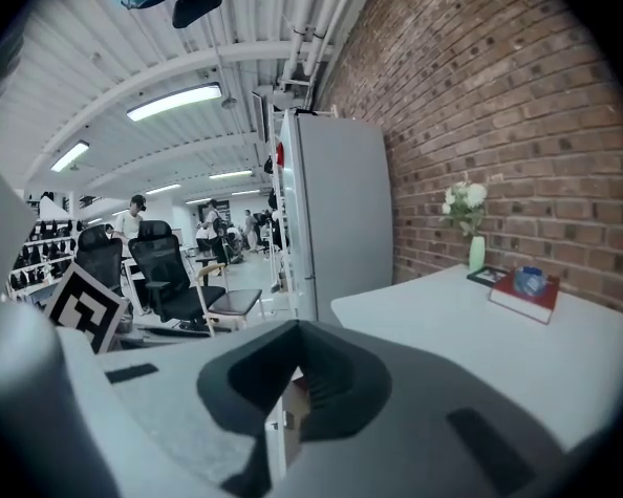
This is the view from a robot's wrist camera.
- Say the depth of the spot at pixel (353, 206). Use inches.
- approximately 30.5in
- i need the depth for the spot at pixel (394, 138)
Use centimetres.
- approximately 75.6cm
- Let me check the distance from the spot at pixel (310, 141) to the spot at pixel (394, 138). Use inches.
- approximately 20.2in
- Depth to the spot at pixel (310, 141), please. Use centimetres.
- approximately 67.3cm
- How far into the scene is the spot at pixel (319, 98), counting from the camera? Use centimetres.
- approximately 157.0cm
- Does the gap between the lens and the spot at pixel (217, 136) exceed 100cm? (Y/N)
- Y
